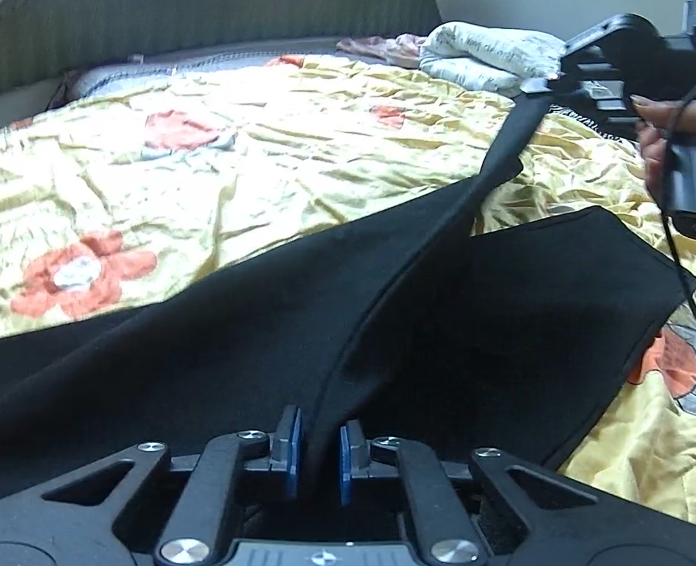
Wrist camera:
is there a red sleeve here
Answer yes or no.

no

